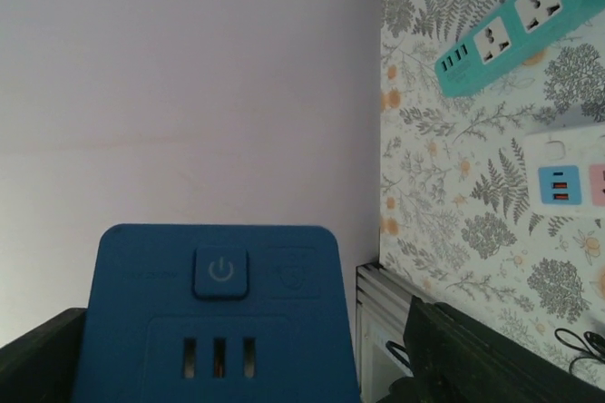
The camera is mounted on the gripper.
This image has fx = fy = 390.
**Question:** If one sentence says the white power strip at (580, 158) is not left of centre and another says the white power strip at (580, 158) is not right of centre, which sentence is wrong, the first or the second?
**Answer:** The second.

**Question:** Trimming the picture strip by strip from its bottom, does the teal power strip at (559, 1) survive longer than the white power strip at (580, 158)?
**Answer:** Yes.

